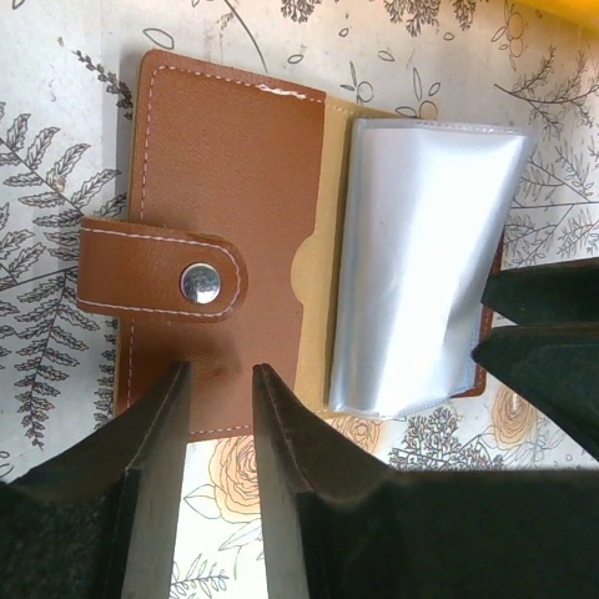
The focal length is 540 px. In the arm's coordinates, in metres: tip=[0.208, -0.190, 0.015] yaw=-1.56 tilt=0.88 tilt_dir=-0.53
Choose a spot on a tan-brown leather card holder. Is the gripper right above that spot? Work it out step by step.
Tan-brown leather card holder: at (240, 150)
Where the gripper would land: (212, 368)
Gap right in the picture ≈ 0.007 m
Gap up in the picture ≈ 0.060 m
Picture right, in the arm's axes = (cos(yaw), sin(yaw)) = (cos(-1.56), sin(-1.56)) = (0.011, -1.000)
Picture up, in the arm's axes = (-sin(yaw), cos(yaw)) = (1.000, 0.011)
Move = gap right × picture right + gap up × picture up = 0.007 × (0.011, -1.000) + 0.060 × (1.000, 0.011) = (0.060, -0.006) m
New position = tip + move = (0.208, -0.190) + (0.060, -0.006) = (0.268, -0.196) m
Length of the move = √(0.060² + (-0.006)²) = 0.060 m
Lined up (within 0.02 m)? 0.060 ≥ 0.02, so no
